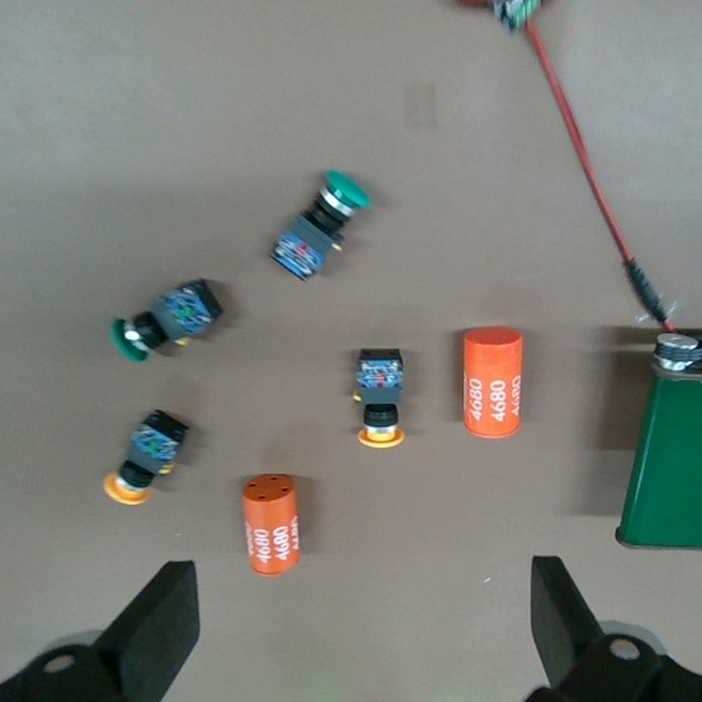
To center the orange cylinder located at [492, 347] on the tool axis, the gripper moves 8 cm to the right and 5 cm up.
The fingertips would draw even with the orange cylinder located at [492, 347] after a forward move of 27 cm.
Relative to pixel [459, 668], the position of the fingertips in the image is higher.
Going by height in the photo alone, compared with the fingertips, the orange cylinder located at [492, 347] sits higher.
